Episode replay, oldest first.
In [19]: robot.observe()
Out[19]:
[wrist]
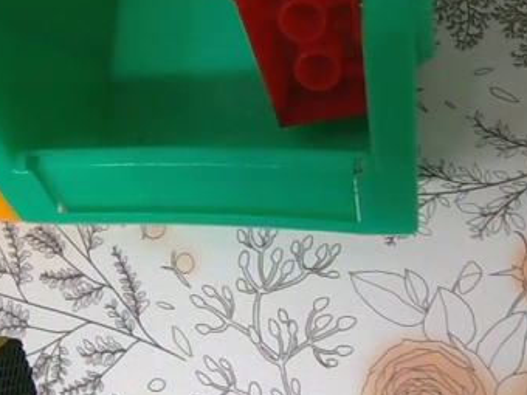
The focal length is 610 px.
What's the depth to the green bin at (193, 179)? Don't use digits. six inches
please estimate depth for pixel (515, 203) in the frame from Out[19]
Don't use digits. seven inches
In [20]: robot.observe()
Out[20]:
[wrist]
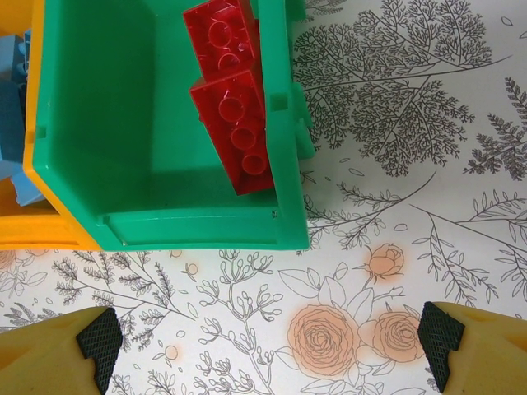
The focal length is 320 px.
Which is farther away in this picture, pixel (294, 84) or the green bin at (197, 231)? the green bin at (197, 231)
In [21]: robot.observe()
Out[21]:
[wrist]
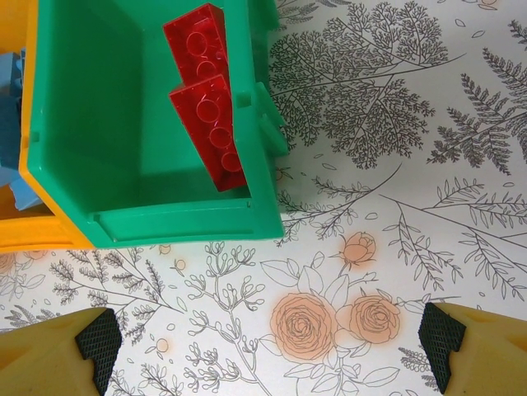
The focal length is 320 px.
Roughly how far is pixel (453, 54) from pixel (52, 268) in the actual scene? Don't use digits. twelve inches
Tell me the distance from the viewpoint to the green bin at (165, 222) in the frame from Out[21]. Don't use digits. seven inches
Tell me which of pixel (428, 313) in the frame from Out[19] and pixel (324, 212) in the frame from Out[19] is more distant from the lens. pixel (428, 313) in the frame from Out[19]
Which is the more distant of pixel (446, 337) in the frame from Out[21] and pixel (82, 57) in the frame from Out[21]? pixel (82, 57) in the frame from Out[21]
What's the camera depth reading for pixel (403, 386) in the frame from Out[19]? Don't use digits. seven inches
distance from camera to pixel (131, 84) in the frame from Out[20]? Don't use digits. eight inches
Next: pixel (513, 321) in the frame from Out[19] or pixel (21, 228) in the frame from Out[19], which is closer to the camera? pixel (513, 321) in the frame from Out[19]
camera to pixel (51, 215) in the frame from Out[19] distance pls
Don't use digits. seven inches
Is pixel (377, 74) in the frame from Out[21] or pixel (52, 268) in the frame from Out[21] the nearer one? pixel (377, 74) in the frame from Out[21]
